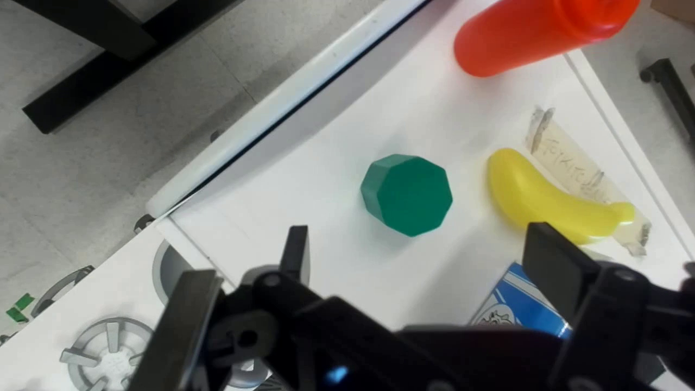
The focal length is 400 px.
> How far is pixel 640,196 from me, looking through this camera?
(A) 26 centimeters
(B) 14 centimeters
(A)
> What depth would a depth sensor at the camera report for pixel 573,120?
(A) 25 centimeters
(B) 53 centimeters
(A)
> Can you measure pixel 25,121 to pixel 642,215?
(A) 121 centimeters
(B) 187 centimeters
(A)
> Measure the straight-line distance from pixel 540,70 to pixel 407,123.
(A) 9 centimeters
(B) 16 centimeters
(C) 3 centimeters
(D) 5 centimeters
(A)
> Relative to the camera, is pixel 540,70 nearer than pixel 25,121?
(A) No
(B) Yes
(B)
